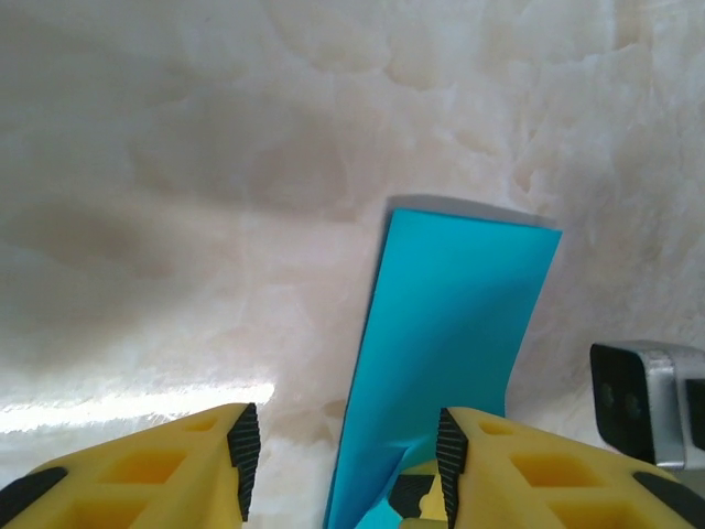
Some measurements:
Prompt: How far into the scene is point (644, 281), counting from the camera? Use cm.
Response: About 27.0 cm.

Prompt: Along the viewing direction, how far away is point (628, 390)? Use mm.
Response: Maybe 162 mm.

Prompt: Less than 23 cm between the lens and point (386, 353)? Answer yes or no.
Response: Yes.

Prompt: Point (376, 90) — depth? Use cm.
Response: Approximately 12.7 cm.

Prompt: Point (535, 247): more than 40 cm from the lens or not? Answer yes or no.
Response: No.

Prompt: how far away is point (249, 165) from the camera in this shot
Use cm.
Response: Point (249, 165) sits about 11.3 cm away.

